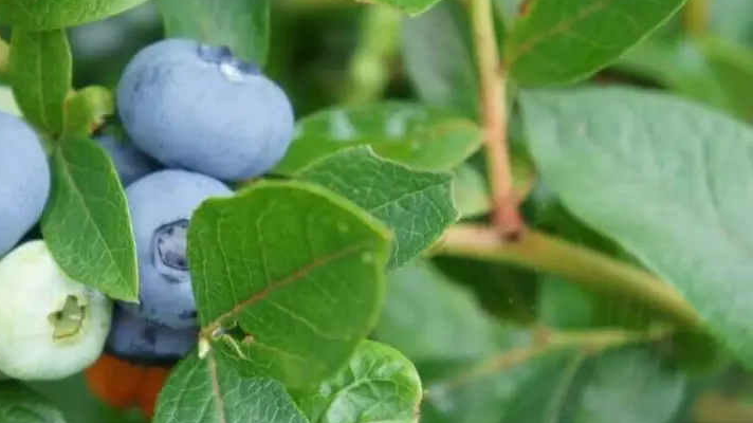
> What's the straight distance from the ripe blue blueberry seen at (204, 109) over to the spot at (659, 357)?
Just about 8.6 cm.
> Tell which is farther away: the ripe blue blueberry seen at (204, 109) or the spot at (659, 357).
I'd go with the spot at (659, 357).
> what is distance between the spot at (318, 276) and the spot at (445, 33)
Best guess: 8.0 cm.
